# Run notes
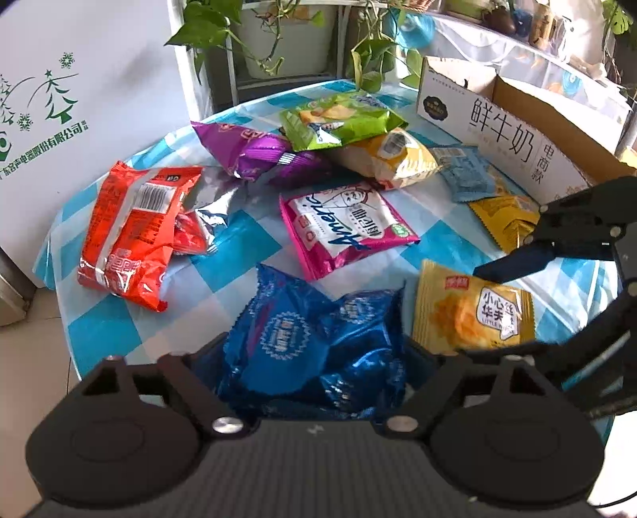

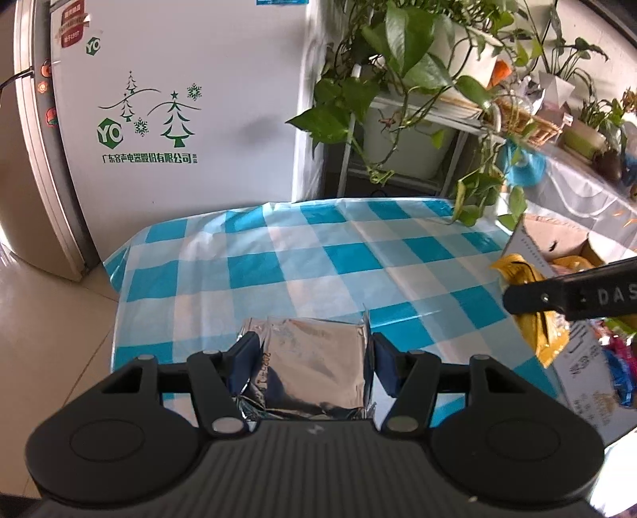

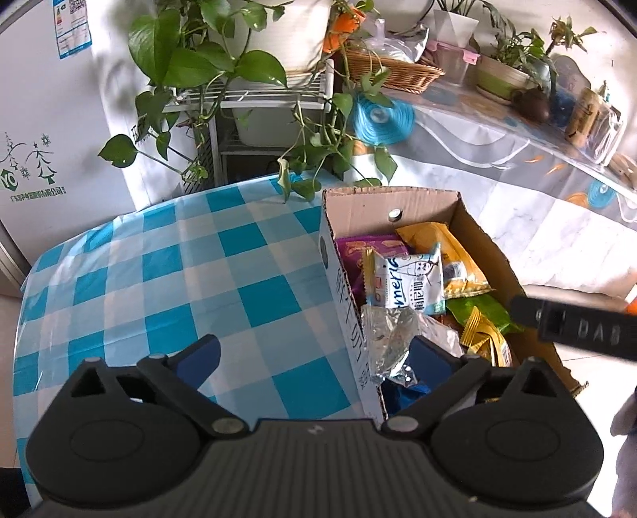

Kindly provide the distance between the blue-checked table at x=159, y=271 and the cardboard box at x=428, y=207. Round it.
They're about 35 centimeters apart.
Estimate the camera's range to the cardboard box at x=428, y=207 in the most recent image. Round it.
Maybe 36 centimeters.
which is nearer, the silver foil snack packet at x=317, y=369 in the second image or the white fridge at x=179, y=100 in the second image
Going with the silver foil snack packet.
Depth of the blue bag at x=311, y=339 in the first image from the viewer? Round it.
Approximately 11 centimeters.
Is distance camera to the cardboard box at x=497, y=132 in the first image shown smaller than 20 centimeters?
No.
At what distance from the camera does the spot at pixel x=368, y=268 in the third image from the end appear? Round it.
Approximately 19 centimeters.
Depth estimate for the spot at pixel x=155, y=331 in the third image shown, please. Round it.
28 centimeters.
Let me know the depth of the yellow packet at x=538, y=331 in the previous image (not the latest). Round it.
I'd estimate 14 centimeters.
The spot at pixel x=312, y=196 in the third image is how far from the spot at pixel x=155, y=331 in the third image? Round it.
That's roughly 29 centimeters.
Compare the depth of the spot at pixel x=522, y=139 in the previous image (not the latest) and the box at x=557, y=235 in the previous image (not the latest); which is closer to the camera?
The box at x=557, y=235 in the previous image (not the latest) is closest.
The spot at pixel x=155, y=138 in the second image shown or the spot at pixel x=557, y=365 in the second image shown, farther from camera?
My answer is the spot at pixel x=155, y=138 in the second image shown.
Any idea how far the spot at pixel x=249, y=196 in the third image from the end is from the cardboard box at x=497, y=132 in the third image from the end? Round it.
Straight line: 26 centimeters.
